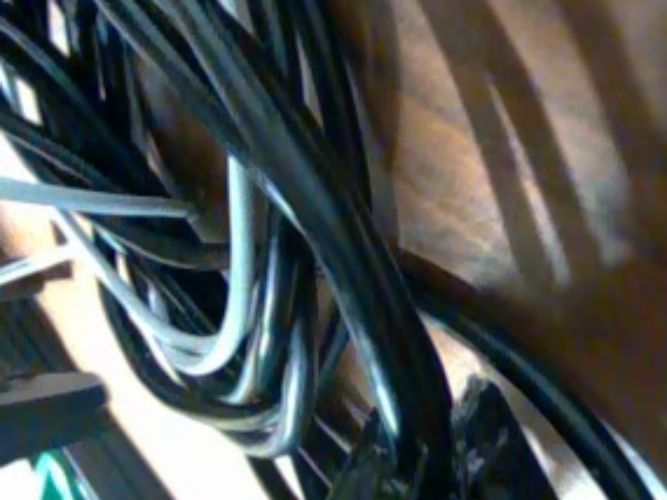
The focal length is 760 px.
Comparing the spot at pixel <106, 365> with the spot at pixel <368, 297>, the object at greater depth is the spot at pixel <106, 365>.
The depth of the spot at pixel <434, 281> is 10.0 centimetres.
From where the picture was taken, the spot at pixel <450, 459> is about 8.1 centimetres away.
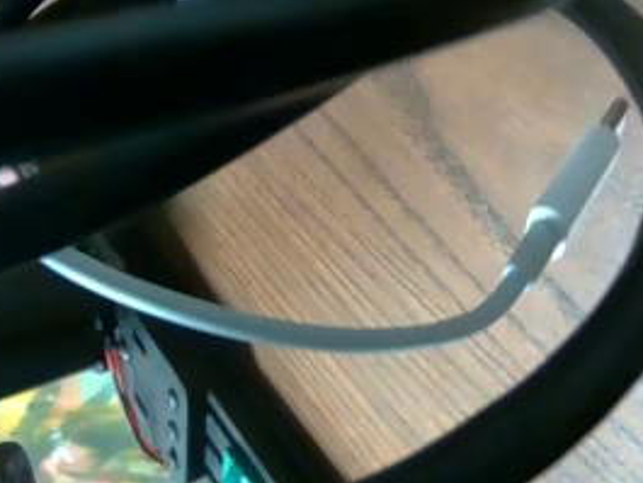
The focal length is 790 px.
Comparing the spot at pixel <180, 239> with the spot at pixel <629, 212>, the object at greater depth is the spot at pixel <180, 239>.
The depth of the spot at pixel <265, 207> is 27.4 centimetres.
From where the picture was taken, the spot at pixel <467, 413> is about 20.9 centimetres away.
